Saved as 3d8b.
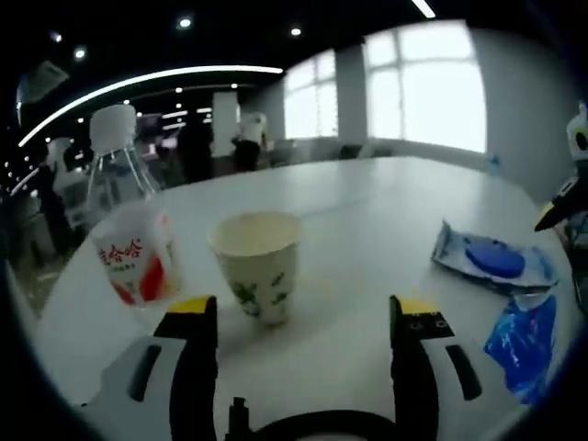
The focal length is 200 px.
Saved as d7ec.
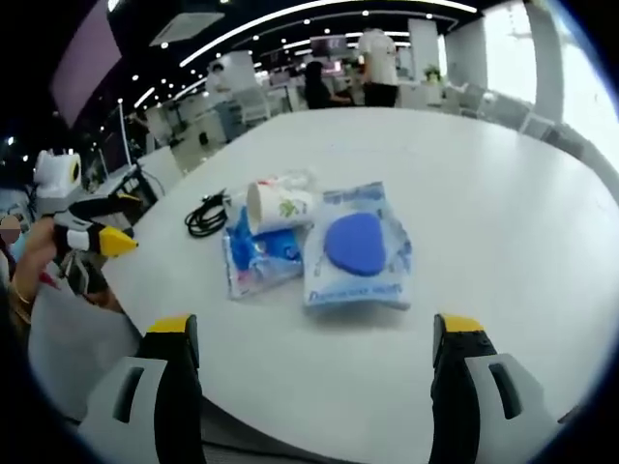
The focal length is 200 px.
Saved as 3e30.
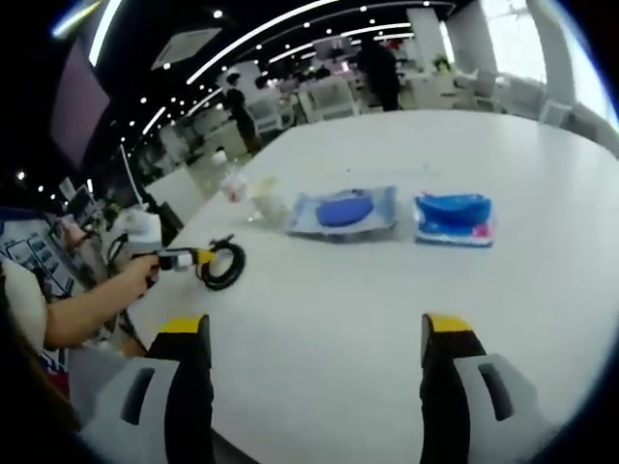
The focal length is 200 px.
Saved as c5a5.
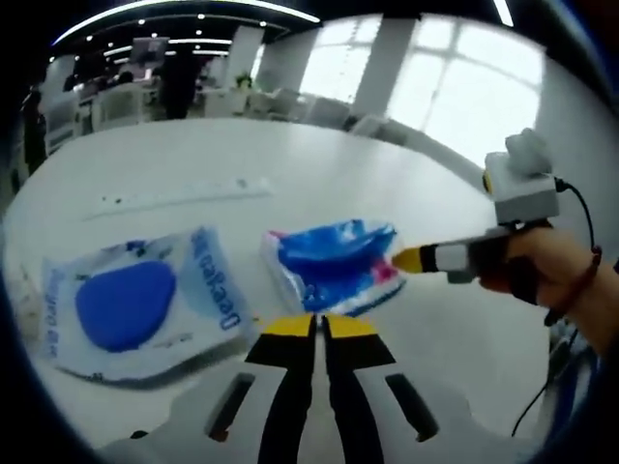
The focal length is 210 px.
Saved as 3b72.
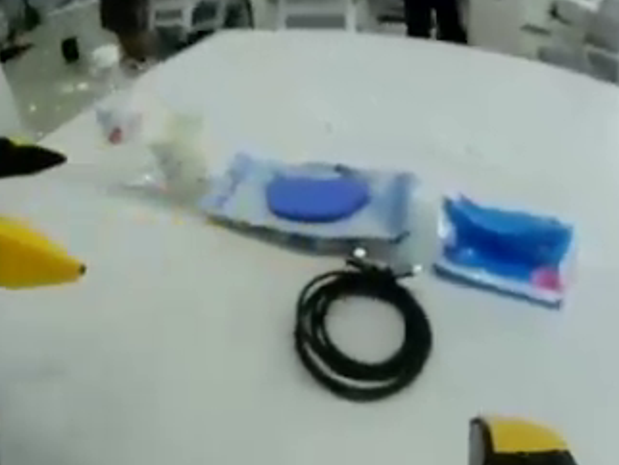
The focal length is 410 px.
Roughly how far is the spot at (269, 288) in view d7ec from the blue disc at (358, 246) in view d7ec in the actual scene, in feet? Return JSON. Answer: {"estimate_ft": 0.4}
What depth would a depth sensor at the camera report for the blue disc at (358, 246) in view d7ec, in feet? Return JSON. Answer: {"estimate_ft": 0.8}
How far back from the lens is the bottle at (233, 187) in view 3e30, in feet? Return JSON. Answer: {"estimate_ft": 1.4}
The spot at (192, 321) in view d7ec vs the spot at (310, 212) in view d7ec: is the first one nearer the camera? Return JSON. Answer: {"estimate": true}
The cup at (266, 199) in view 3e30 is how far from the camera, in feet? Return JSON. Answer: {"estimate_ft": 1.3}
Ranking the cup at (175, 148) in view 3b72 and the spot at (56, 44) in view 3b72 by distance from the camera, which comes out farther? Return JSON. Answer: {"estimate": "spot at (56, 44) in view 3b72"}
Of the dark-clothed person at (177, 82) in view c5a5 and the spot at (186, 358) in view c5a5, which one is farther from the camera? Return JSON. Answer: {"estimate": "dark-clothed person at (177, 82) in view c5a5"}
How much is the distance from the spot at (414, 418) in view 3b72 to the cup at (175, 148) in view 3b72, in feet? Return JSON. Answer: {"estimate_ft": 1.1}
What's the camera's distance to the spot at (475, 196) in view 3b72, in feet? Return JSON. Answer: {"estimate_ft": 1.4}
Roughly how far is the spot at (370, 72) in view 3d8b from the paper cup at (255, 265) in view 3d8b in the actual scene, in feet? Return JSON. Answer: {"estimate_ft": 10.3}
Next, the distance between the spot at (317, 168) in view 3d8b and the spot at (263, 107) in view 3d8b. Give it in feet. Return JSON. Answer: {"estimate_ft": 16.6}
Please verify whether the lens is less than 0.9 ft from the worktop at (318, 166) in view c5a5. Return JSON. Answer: {"estimate": false}
